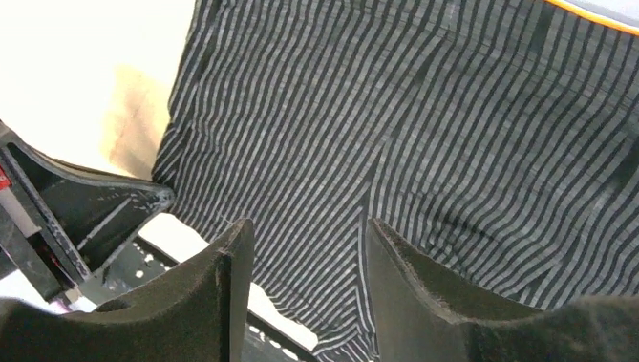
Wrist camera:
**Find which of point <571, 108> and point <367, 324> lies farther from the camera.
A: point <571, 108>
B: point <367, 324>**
B

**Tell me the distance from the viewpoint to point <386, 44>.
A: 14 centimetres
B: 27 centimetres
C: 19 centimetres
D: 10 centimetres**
C

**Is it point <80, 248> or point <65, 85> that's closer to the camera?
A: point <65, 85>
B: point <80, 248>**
B

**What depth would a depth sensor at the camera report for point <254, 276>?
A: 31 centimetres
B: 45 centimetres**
A

